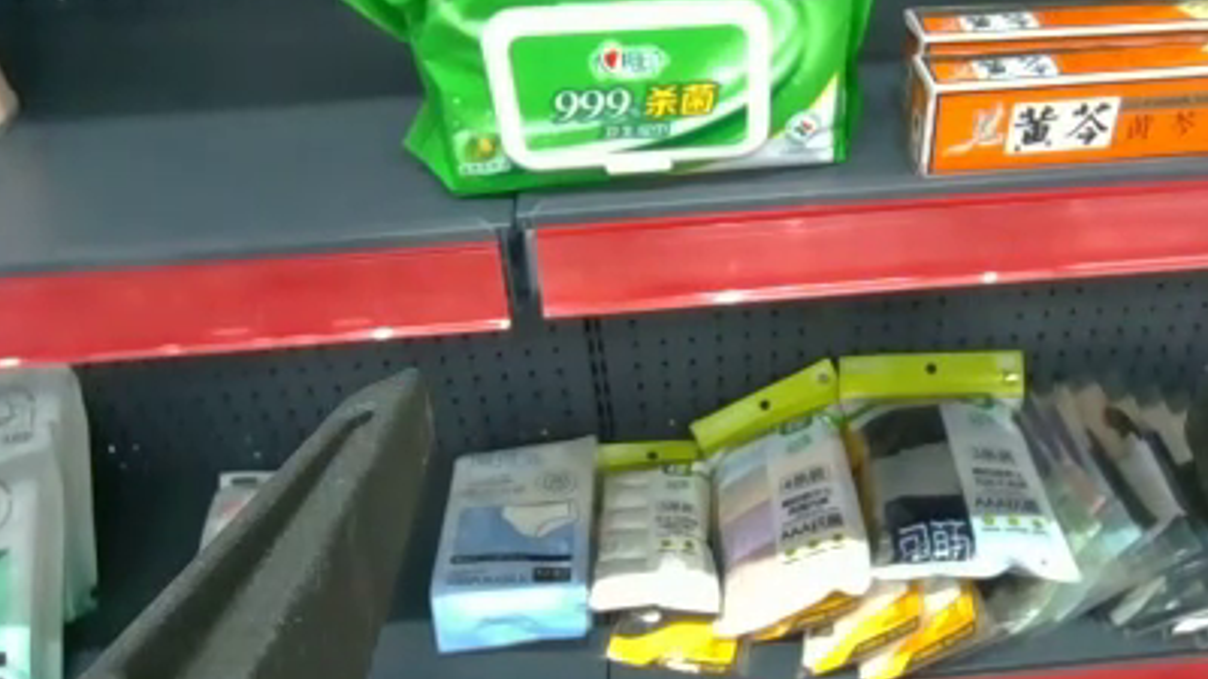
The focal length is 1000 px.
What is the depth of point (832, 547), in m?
0.735
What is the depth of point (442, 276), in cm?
44.4
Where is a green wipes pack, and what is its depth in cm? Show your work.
Pixel: (632, 43)
Endpoints: (418, 64), (860, 27)
Size in the image = sqrt((860 - 418)^2 + (64 - 27)^2) = 444 px
Actual size ≈ 18.6 cm
Distance from the camera = focal length * actual size / size in the image = 1000 * 18.6 / 444 = 41.9 cm
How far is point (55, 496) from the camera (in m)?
0.784
